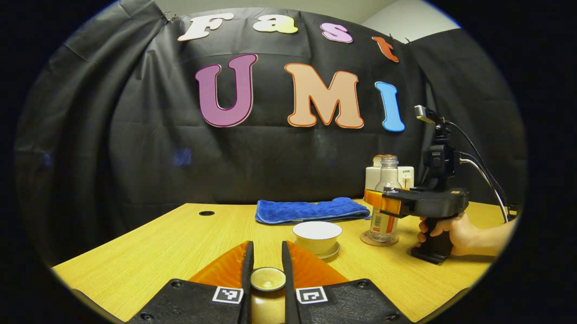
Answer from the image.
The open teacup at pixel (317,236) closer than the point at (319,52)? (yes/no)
yes
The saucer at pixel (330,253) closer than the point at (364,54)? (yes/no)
yes
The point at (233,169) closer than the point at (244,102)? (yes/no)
no
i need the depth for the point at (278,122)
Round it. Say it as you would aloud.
sixty-three centimetres
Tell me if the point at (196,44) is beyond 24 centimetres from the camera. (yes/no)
yes
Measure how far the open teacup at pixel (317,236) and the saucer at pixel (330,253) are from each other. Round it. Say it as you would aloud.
five centimetres
